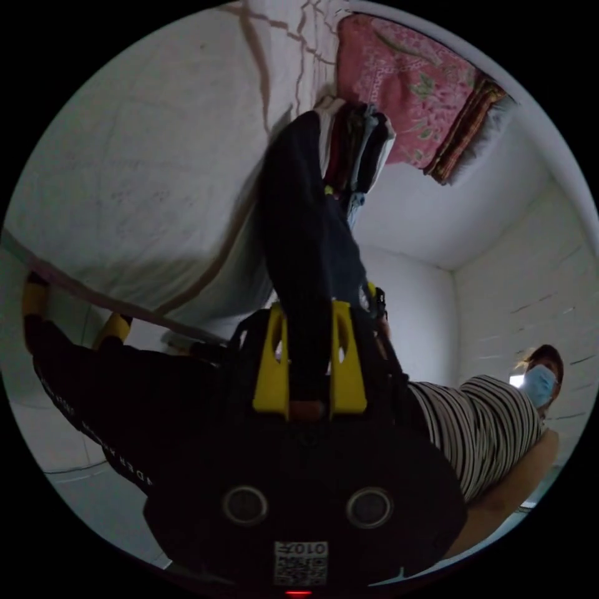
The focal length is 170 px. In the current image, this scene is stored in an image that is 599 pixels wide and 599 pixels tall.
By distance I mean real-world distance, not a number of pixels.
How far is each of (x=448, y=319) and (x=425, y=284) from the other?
31.69 inches

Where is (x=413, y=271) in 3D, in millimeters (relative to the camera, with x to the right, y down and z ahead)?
(1988, -588, 2727)

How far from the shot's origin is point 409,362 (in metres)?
2.375

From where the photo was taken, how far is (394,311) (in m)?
2.577

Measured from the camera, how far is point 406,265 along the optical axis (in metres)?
2.766

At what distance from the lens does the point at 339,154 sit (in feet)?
2.044

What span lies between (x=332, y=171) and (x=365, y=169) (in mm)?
171

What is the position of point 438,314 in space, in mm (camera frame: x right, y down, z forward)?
(2399, 177, 2528)

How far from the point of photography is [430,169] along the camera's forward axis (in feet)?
2.803

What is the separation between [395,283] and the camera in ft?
8.821

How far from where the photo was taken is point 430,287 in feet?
8.672

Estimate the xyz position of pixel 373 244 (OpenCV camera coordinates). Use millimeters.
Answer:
(1291, -1100, 2934)

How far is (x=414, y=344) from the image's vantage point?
96.00 inches

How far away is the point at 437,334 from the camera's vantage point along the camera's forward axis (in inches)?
96.50
